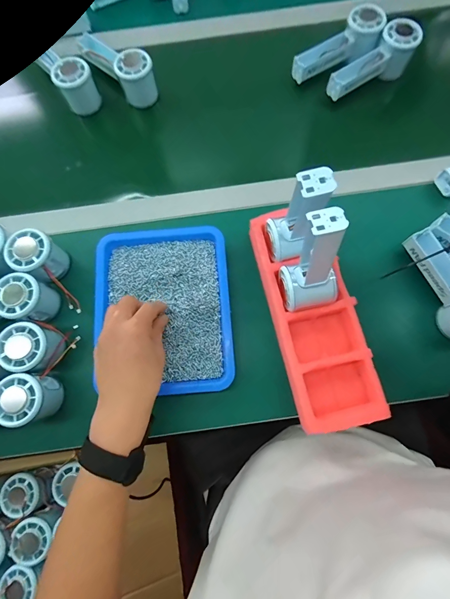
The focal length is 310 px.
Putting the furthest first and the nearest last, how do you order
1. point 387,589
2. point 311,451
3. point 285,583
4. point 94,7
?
point 94,7, point 311,451, point 285,583, point 387,589

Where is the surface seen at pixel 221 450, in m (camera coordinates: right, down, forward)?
(-0.007, 0.262, 0.533)

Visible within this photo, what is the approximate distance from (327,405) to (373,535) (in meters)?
0.158

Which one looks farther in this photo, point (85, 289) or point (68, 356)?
point (85, 289)

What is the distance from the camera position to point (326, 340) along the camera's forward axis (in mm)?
392

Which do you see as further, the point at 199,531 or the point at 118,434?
the point at 199,531

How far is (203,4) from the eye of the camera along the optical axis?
640 millimetres

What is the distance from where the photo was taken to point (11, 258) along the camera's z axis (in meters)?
0.384

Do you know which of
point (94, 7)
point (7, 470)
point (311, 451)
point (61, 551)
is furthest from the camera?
point (94, 7)

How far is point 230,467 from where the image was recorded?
54.3 centimetres

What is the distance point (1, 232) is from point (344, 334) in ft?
1.508

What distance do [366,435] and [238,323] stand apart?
0.799ft

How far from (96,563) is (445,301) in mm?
475

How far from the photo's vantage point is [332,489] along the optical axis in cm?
31.8

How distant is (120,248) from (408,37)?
1.769ft

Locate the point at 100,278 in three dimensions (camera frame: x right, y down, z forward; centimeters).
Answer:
(-16.7, -2.8, 41.5)

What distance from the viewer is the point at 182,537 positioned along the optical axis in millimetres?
471

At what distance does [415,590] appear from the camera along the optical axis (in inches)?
6.16

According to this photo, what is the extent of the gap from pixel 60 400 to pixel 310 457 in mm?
322

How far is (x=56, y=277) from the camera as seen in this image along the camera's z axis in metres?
0.427

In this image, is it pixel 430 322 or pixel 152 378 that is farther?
pixel 430 322

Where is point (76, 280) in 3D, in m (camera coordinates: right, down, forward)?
(-0.220, -0.028, 0.454)

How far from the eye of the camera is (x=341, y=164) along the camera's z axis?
0.659 m
